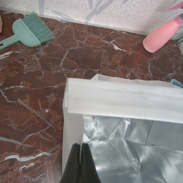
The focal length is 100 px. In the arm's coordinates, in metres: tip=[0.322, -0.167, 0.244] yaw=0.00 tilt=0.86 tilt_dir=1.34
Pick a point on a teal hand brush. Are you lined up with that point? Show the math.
Teal hand brush: pixel (28, 34)
Going straight down, the gripper lands at: (60, 137)
Error right in the picture ≈ -0.139 m
Error up in the picture ≈ 0.324 m
Picture right, in the arm's axes = (cos(yaw), sin(yaw)) = (cos(0.00), sin(0.00)) = (1.000, 0.000)
Picture up, in the arm's axes = (-sin(yaw), cos(yaw)) = (0.000, 1.000)
Move = error right × picture right + error up × picture up = -0.139 × (1.000, 0.000) + 0.324 × (0.000, 1.000) = (-0.139, 0.324) m
New position = tip + move = (0.322, -0.167) + (-0.139, 0.324) = (0.183, 0.157) m
Distance to move = √((-0.139)² + 0.324²) = 0.353 m
Lined up (within 0.02 m)? 0.353 ≥ 0.02, so no
